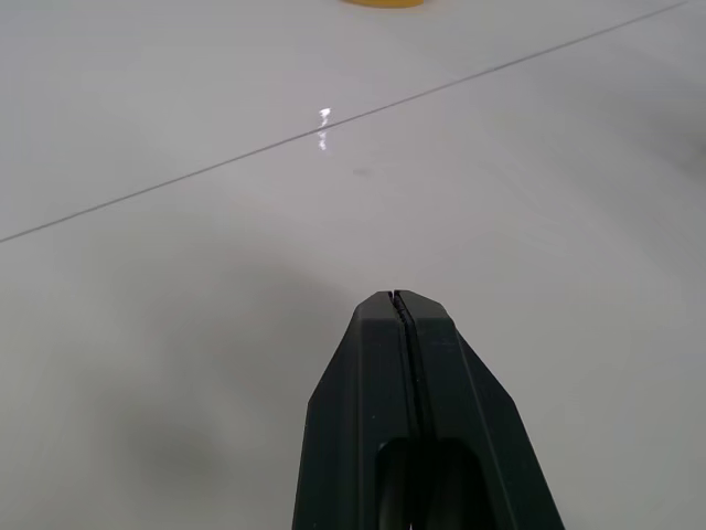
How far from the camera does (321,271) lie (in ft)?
0.56

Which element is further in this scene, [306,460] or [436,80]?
[436,80]

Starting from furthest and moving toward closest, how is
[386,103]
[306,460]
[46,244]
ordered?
[386,103]
[46,244]
[306,460]

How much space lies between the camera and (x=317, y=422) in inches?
2.43

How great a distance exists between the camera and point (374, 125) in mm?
237

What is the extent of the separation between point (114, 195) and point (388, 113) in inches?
5.79

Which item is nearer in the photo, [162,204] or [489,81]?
[162,204]

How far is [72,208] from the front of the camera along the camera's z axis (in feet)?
0.59

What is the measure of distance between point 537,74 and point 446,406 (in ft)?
0.95

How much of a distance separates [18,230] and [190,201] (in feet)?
0.22

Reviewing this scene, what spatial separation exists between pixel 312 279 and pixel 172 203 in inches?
2.90

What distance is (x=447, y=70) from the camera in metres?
0.28

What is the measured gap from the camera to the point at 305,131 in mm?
229

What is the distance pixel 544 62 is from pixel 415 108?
11.8 centimetres

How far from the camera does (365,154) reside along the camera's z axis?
0.22 metres

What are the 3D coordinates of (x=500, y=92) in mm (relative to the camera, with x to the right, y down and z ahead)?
(91, -108, 267)

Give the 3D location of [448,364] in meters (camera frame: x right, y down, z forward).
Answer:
(0.015, 0.015, 0.067)

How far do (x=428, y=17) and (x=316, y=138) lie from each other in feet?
0.58

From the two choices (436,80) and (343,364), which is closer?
(343,364)

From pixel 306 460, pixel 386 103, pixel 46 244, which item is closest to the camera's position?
pixel 306 460

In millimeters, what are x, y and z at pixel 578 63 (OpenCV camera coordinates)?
(157, -141, 299)

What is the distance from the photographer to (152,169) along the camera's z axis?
200 mm

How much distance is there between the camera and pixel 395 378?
0.210ft
